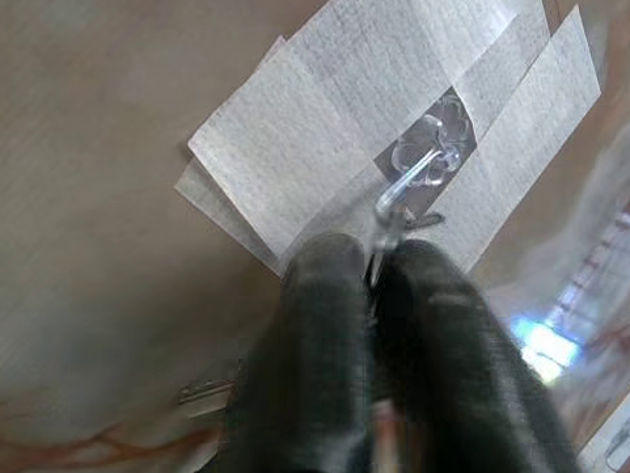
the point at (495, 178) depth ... 6 inches
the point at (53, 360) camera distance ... 4 inches
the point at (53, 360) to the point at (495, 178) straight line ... 5 inches
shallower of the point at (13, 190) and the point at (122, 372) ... the point at (13, 190)
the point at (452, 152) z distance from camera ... 5 inches
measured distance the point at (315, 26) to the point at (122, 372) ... 3 inches
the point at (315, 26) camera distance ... 4 inches
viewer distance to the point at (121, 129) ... 3 inches
